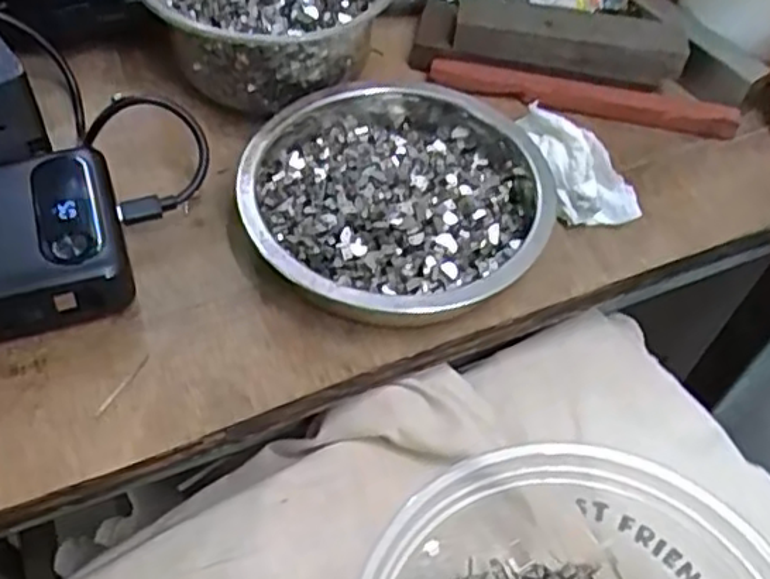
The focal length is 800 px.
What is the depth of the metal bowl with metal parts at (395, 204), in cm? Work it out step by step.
Endpoints: (235, 204), (557, 204)
Real size ≈ 13.1 cm
Size in the image = 557 − 235 = 322 px
Distance from the camera = focal length × real size / size in the image = 800 × 13.1 / 322 = 32.5 cm
